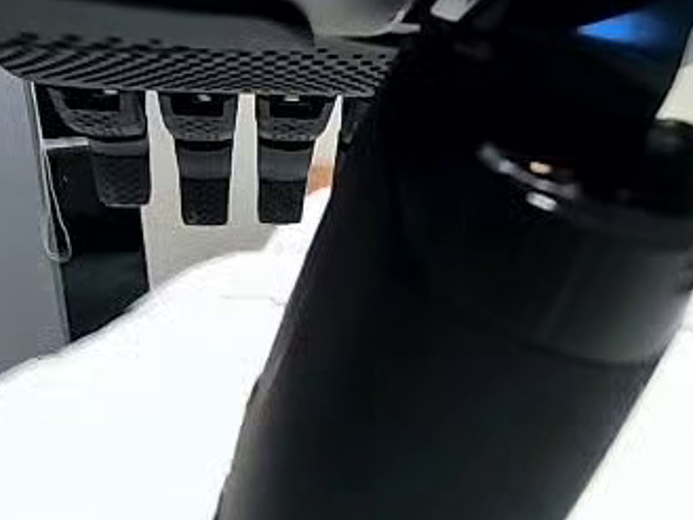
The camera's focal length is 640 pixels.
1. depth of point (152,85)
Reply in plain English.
The estimated depth of point (152,85) from the camera is 99 mm.
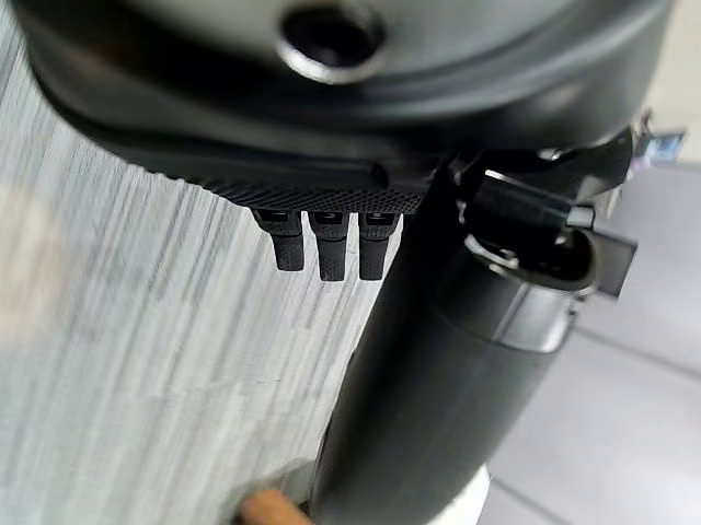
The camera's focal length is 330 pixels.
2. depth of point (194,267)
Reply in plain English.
The estimated depth of point (194,267) from the camera is 600 mm.
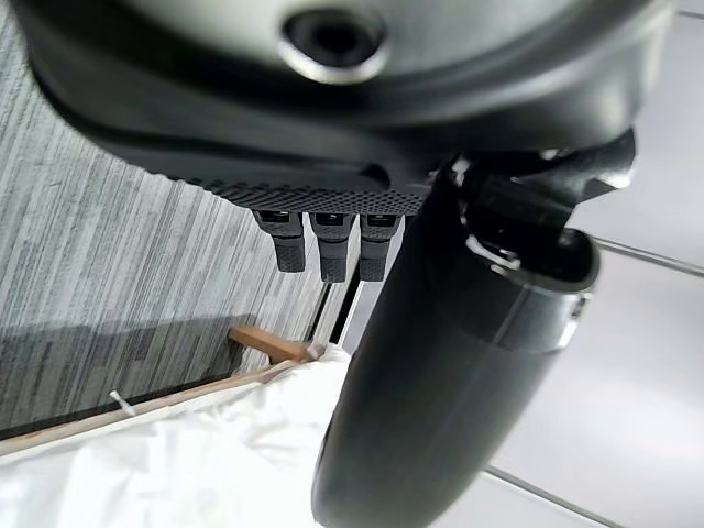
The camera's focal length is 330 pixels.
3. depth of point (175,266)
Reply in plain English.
The estimated depth of point (175,266) from the camera is 998 mm.
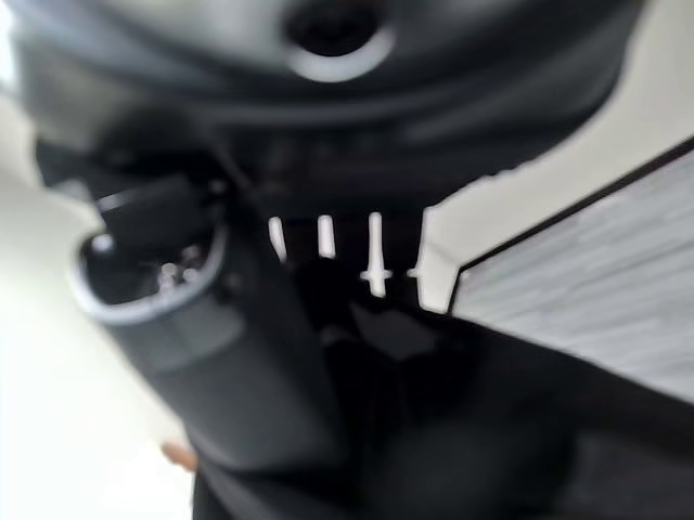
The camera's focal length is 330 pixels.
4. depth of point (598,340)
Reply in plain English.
The estimated depth of point (598,340) from the camera is 1022 mm.
